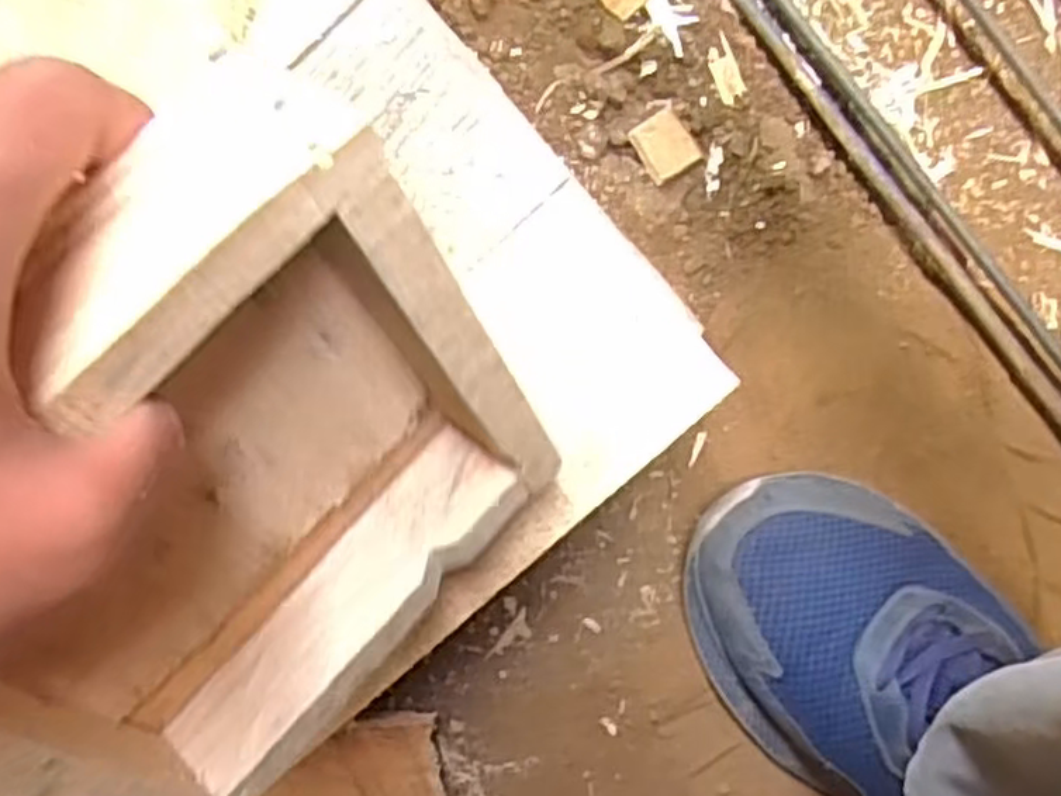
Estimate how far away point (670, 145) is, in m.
0.43
